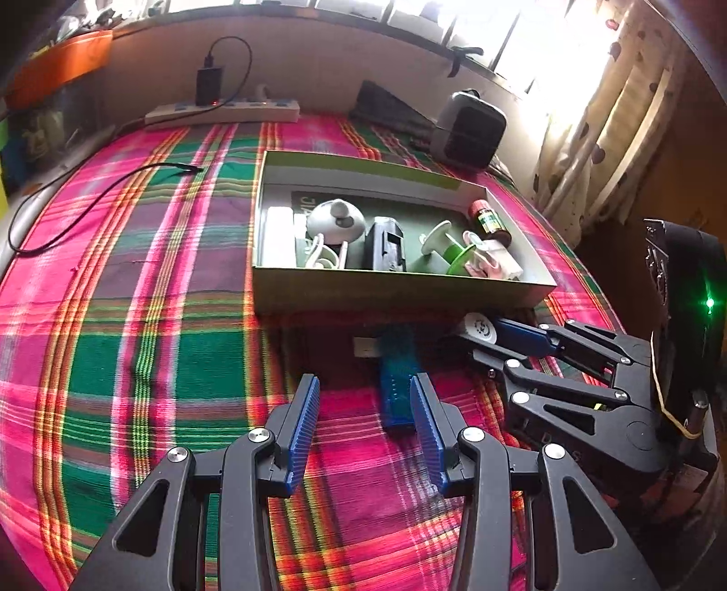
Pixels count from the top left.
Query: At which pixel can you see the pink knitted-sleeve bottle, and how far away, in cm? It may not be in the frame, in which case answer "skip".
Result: skip
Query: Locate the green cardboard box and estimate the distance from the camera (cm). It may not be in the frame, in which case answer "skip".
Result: (400, 291), 16.0 cm
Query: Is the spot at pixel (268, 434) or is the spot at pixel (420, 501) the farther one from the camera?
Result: spot at pixel (420, 501)
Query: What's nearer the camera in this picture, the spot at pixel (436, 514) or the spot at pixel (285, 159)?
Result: spot at pixel (436, 514)
